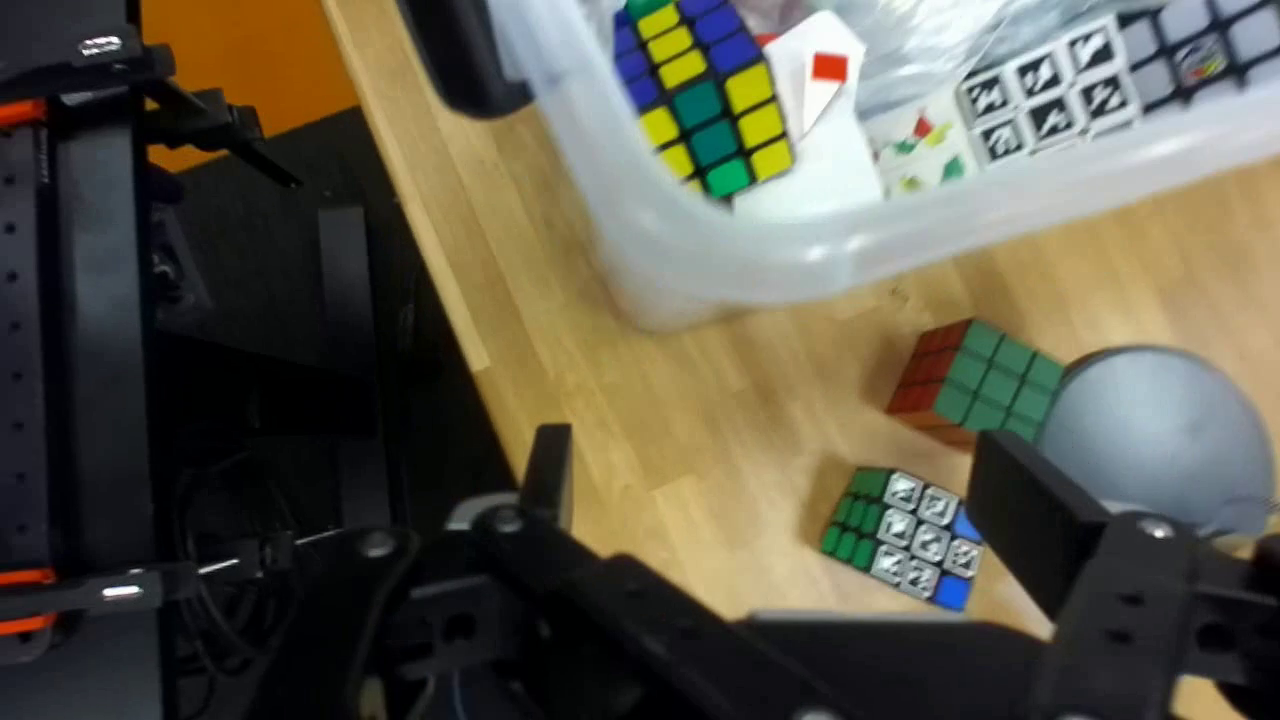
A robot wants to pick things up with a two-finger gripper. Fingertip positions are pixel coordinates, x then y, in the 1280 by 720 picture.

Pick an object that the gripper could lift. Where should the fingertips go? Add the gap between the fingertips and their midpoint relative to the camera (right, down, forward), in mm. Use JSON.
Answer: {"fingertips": [[883, 606], [920, 463]], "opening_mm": 77, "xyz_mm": [138, 90, 386]}

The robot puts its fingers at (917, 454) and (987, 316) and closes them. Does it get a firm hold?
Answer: Yes

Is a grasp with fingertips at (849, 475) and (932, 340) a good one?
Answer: No

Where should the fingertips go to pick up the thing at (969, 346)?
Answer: [[921, 457], [984, 313]]

